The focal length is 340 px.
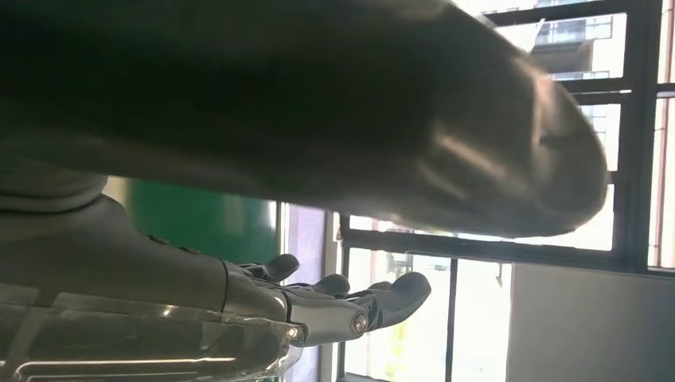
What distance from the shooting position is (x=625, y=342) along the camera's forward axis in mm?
1938

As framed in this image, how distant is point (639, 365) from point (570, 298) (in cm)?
44.9

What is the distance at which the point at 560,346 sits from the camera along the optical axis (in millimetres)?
2082

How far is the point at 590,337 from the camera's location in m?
2.020

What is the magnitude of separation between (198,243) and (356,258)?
8.085 ft

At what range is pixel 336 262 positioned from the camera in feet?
8.961

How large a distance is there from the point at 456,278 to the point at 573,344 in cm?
81.4

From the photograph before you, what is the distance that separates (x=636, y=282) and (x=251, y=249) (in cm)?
228.0

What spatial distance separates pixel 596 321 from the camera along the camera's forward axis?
2.013 metres

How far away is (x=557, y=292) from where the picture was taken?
6.980 ft

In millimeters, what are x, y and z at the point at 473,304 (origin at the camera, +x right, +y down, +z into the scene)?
(1030, 820, 2567)

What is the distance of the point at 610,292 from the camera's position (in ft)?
6.553

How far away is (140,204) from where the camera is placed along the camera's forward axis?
1.671 ft

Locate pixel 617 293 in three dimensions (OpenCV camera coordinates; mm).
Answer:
(1640, 572, 1980)

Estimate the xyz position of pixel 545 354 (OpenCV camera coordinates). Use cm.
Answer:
(130.3, 99.2, 211.3)

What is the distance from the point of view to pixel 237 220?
719 mm

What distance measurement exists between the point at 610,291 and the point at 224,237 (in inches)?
90.94

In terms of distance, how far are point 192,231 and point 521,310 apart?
7.438ft
